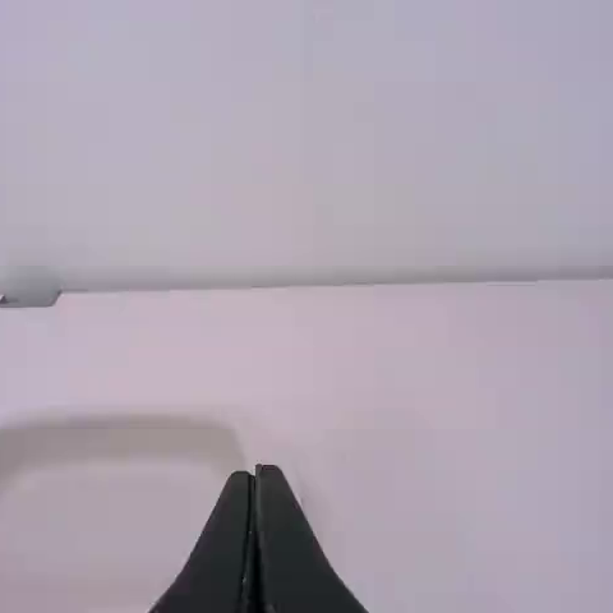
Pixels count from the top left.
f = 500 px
Break down the path from the hand to the white dish at <60, 516> into its three gripper-frame parts. (Unit: m) Answer in JSON. Count right and up and forward as positive.
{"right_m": -0.123, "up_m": -0.181, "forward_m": 0.156}
